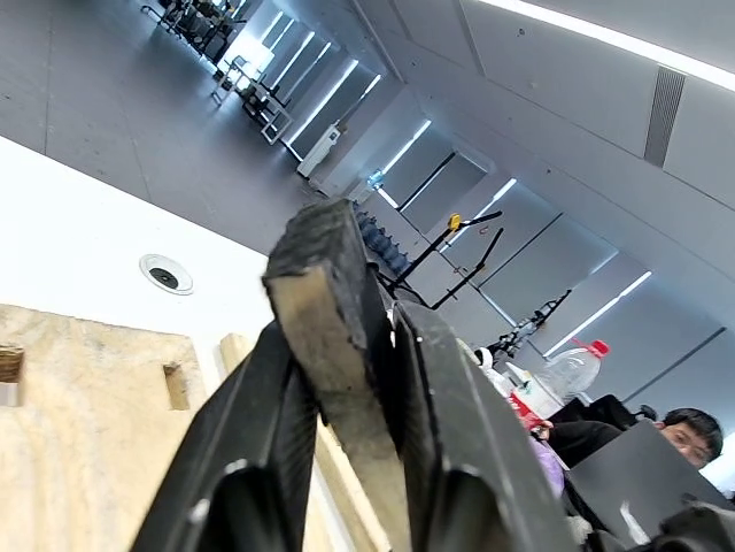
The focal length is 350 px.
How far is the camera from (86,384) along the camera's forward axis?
195 millimetres

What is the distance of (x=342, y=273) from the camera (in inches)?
2.47

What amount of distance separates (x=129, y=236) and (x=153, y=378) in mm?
203

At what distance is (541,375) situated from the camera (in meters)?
0.82

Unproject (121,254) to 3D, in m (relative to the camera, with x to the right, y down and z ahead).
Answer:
(-0.233, -0.037, 0.332)

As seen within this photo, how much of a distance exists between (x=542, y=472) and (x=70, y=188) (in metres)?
0.45

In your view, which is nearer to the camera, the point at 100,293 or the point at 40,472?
the point at 40,472

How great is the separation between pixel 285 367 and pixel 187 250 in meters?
0.42

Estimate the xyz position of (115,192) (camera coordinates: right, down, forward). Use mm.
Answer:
(-286, -115, 397)

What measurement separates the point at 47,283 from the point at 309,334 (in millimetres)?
290

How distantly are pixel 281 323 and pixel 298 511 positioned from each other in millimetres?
34

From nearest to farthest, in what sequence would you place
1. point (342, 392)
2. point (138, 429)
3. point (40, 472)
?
point (342, 392) → point (40, 472) → point (138, 429)

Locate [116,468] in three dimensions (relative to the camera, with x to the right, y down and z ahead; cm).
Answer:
(-12.6, 8.8, 17.6)

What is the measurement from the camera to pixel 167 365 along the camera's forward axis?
0.807 feet

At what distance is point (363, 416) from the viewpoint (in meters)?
0.07

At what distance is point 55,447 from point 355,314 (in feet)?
0.61

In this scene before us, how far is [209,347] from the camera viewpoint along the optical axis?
331mm

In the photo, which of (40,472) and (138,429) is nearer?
(40,472)

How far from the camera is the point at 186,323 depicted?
33.2cm

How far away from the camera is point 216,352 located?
1.092ft

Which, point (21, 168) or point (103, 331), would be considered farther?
point (21, 168)

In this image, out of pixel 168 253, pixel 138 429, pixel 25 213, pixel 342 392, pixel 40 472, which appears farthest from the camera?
pixel 168 253

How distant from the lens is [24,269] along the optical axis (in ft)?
0.80
